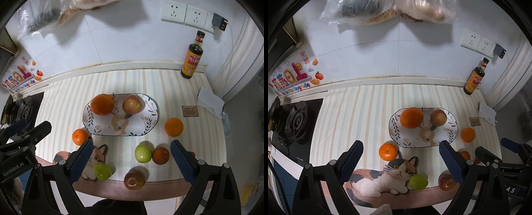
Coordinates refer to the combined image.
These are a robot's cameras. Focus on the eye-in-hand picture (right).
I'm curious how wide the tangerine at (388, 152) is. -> 6.2 centimeters
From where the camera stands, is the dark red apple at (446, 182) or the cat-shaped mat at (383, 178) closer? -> The dark red apple
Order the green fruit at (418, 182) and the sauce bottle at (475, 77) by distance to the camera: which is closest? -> The green fruit
